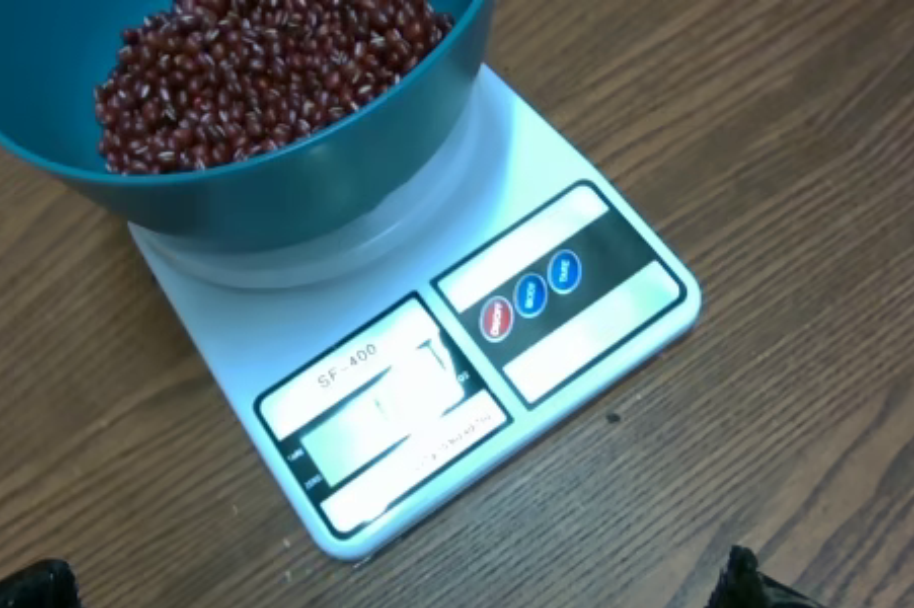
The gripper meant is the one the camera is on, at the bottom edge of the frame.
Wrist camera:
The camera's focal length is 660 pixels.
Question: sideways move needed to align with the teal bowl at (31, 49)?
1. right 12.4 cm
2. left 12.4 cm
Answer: 2

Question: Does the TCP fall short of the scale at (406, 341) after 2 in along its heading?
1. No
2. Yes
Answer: 2

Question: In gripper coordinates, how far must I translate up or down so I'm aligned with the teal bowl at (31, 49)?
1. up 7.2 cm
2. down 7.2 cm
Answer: 1

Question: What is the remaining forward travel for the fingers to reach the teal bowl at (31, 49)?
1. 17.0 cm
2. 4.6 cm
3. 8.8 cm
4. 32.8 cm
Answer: 1

